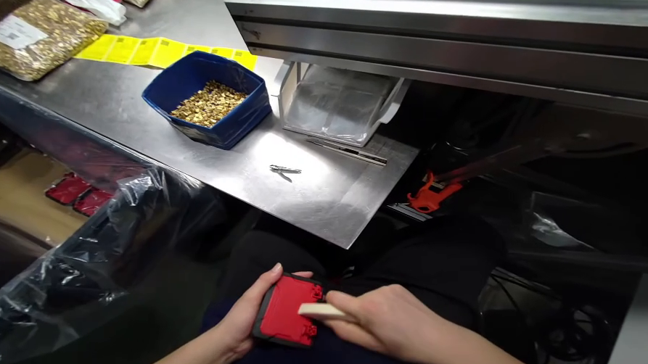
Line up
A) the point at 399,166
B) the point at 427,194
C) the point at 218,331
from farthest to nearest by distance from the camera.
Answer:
the point at 427,194, the point at 399,166, the point at 218,331

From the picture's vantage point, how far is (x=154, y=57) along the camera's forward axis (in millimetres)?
470

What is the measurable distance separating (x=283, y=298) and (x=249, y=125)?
374mm

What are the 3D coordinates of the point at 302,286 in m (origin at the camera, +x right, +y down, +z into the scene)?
(-0.030, 0.193, 0.308)

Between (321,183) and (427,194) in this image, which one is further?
(427,194)

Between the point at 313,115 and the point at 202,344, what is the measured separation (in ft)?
1.583

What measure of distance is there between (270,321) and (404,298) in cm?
16.4

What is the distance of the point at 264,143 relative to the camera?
1.423 feet

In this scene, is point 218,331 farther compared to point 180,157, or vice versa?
point 180,157

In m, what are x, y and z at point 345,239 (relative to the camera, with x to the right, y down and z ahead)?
(0.037, 0.131, 0.392)

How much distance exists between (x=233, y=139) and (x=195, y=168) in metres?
0.096

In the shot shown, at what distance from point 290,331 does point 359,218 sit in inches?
9.22

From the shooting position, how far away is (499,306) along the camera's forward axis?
0.927 meters

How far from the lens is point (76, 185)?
50.2 cm

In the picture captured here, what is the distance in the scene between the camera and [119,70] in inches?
18.37

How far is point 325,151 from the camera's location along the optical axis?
1.450 feet

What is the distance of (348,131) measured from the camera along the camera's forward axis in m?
0.440

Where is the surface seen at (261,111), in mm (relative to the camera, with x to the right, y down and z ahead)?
(-116, -173, 432)

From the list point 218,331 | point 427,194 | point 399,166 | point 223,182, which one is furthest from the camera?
point 427,194

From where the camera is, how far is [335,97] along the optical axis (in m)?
0.467

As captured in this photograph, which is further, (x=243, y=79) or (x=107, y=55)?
(x=107, y=55)

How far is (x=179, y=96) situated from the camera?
426 millimetres

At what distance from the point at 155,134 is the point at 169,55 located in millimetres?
238
